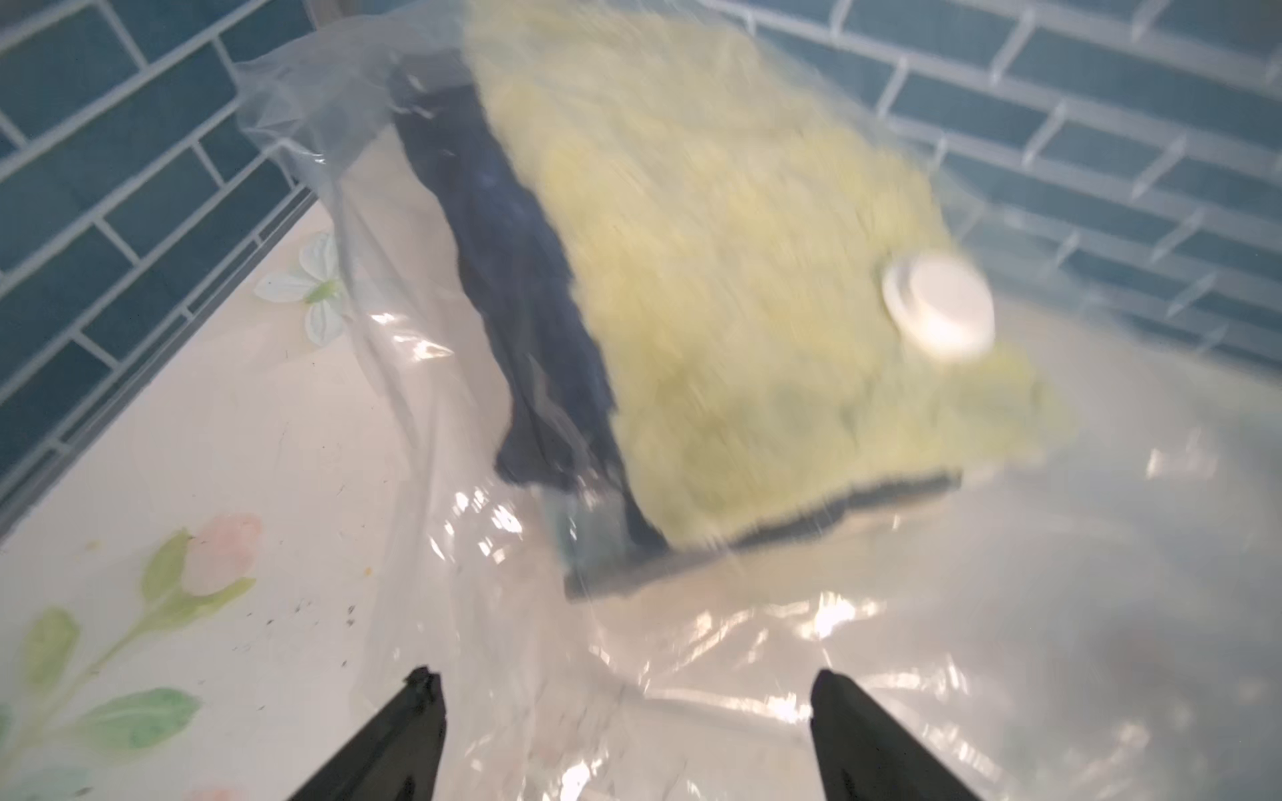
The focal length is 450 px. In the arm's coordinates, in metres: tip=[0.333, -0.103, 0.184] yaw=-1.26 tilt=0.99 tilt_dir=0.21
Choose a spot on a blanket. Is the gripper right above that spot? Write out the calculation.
Blanket: pixel (729, 278)
Spot straight below the gripper: (577, 692)
Error right in the image ≈ 0.043 m
Error up in the image ≈ 0.135 m
Image right, in the arm's axes = (cos(yaw), sin(yaw)) = (cos(-1.26), sin(-1.26)) = (0.306, -0.952)
Image up, in the arm's axes = (-sin(yaw), cos(yaw)) = (0.952, 0.306)
Move = error right × image right + error up × image up = 0.043 × (0.306, -0.952) + 0.135 × (0.952, 0.306) = (0.142, 0.000) m
New position = tip + move = (0.333, -0.103) + (0.142, 0.000) = (0.475, -0.103) m
Distance to move = √(0.142² + 0.000²) = 0.142 m
Lined up (within 0.02 m)? 0.142 ≥ 0.02, so no
